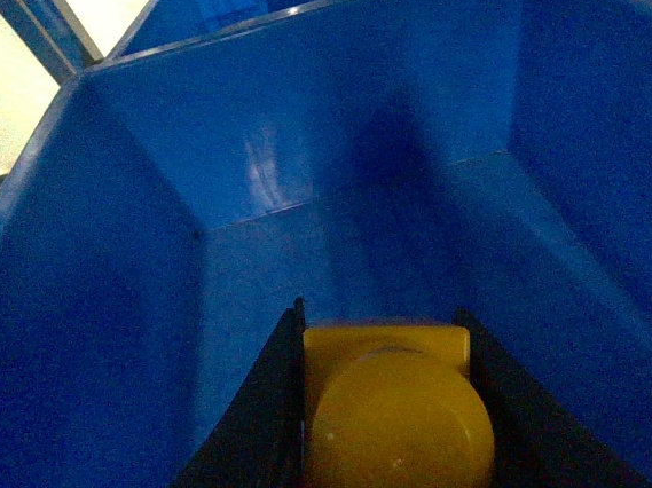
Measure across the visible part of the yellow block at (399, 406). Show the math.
Actual span ≈ 2.8 cm
Endpoints: (305, 406), (484, 406)
Apparent span = 484 - 305 = 179 px
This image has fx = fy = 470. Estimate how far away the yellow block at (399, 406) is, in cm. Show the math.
Distance = focal length × actual span / apparent span = 470 × 2.8 / 179 = 7.4 cm
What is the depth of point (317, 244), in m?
0.40
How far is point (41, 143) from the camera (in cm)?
27.5
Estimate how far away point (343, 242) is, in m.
0.40
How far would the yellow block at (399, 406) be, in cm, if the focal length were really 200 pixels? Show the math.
Distance = focal length × actual span / apparent span = 200 × 2.8 / 179 = 3.1 cm
